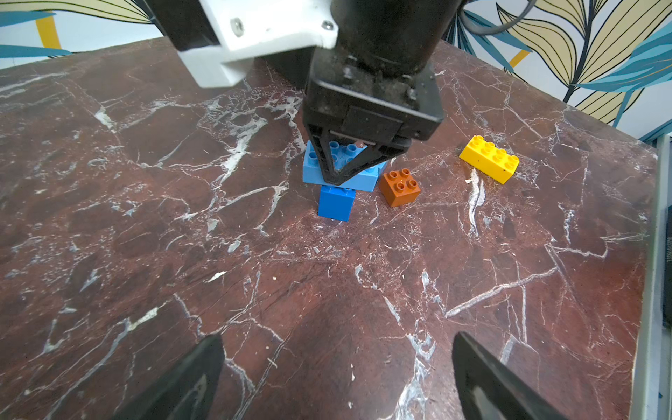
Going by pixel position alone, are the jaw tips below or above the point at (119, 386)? Above
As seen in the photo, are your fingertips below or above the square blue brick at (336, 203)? Below
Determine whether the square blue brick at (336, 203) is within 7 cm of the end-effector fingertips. No
